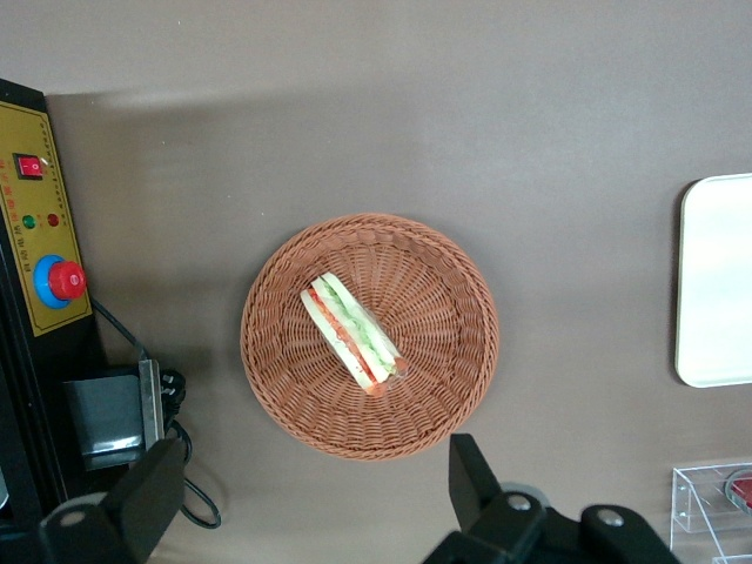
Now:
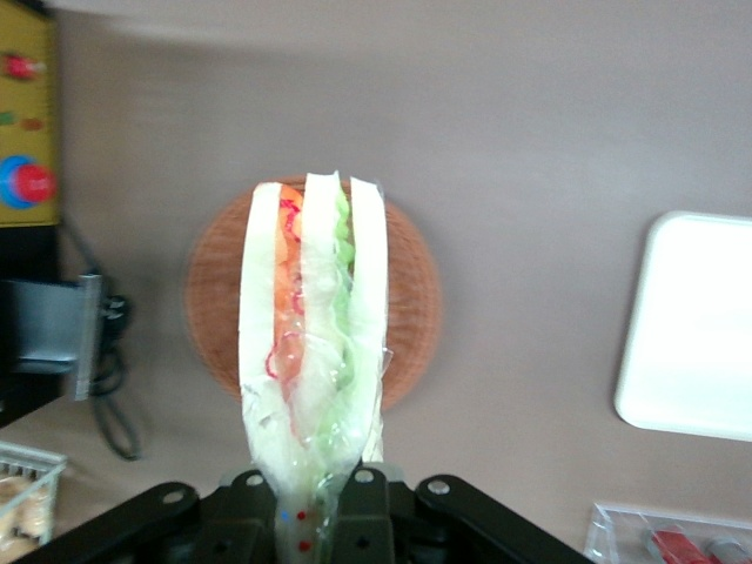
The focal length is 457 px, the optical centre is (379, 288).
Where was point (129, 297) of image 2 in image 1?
[178, 370]
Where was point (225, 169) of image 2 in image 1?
[252, 223]
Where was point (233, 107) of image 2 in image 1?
[248, 160]
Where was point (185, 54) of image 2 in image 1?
[188, 116]
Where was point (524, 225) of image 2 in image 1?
[558, 218]
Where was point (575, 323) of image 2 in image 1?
[623, 302]
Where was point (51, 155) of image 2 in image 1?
[73, 246]
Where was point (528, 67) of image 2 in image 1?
[535, 64]
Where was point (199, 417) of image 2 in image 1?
[272, 471]
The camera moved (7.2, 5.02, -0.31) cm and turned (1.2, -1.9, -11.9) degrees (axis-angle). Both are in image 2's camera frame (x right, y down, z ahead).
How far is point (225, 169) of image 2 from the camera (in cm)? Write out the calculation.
Same point in image 1: (252, 223)
Lens distortion: small
With the camera's turn undone = (252, 223) rotated by (-1.2, 1.9, 11.9) degrees = (283, 210)
Shift in x = 283 − 225 = 58 px
Pixels from centre = 283 − 379 = -96 px
Depth = (focal length × move right − pixels from centre × move ahead) ÷ shift = (457 × 7.2 − (-96) × (-0.31)) ÷ 58 = (3290.4 − 29.76) ÷ 58 = 3260.64 ÷ 58 = 56.2 cm
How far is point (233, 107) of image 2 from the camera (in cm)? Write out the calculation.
Same point in image 1: (248, 160)
Lens distortion: small
With the camera's turn undone = (248, 160) rotated by (-1.2, 1.9, 11.9) degrees = (293, 149)
Shift in x = 293 − 233 = 60 px
Pixels from centre = 293 − 379 = -86 px
Depth = (focal length × move right − pixels from centre × move ahead) ÷ shift = (457 × 7.2 − (-86) × (-0.31)) ÷ 60 = (3290.4 − 26.66) ÷ 60 = 3263.74 ÷ 60 = 54.4 cm
